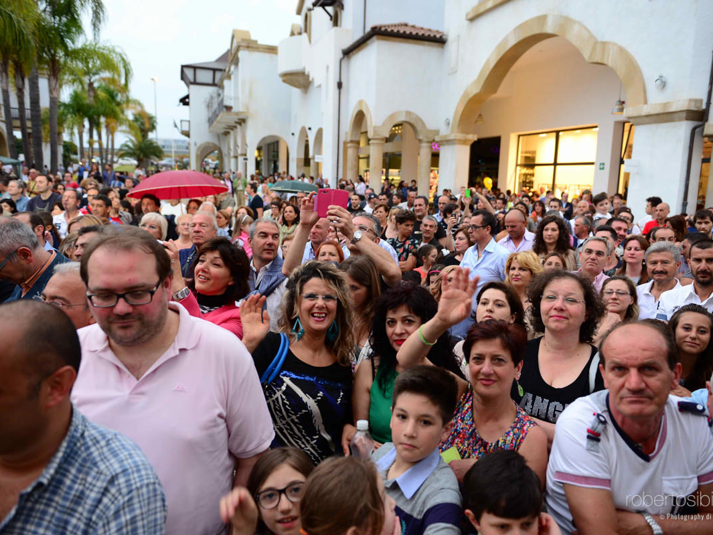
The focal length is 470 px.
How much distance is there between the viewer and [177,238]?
312 inches

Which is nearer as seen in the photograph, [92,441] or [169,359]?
[92,441]

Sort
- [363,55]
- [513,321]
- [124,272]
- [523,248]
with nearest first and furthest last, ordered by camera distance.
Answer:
[124,272], [513,321], [523,248], [363,55]

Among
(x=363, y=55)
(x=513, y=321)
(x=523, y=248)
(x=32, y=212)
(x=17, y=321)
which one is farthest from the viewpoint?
(x=363, y=55)

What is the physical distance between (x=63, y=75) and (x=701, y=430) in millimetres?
35470

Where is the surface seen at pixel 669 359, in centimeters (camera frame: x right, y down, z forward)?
(137, 40, 203)

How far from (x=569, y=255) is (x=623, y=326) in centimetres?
402

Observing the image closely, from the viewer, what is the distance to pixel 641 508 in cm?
202

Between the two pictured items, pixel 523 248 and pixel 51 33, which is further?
pixel 51 33

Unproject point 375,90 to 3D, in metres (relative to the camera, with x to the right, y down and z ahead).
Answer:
(0.78, -6.99, 18.64)

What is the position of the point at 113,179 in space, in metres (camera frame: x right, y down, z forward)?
(-11.55, -4.21, 22.97)

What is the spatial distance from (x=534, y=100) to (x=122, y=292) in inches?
812

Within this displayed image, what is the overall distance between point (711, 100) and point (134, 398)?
38.2ft

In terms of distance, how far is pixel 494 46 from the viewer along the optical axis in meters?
14.8

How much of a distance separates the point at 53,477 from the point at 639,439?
223cm

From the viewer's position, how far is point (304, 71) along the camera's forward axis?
2756cm

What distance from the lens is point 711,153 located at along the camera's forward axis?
9.83m

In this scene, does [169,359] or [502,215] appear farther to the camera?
[502,215]

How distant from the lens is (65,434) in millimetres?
1386

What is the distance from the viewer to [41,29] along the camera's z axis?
2147 centimetres

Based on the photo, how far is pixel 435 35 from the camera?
18.4 metres

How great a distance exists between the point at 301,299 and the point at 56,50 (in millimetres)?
26339

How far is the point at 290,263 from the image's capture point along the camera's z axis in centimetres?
443
